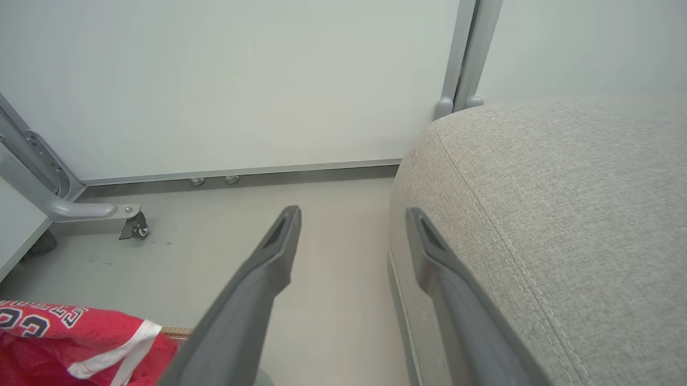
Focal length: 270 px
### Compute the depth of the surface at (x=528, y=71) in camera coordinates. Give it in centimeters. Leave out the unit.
54.8

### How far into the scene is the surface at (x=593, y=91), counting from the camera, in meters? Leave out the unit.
0.577

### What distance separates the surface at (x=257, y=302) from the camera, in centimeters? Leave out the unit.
7.1

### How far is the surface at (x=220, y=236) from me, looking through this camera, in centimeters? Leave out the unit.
62.9

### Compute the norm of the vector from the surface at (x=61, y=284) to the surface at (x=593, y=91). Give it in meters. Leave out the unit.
1.270

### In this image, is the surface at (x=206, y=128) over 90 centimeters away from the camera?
No

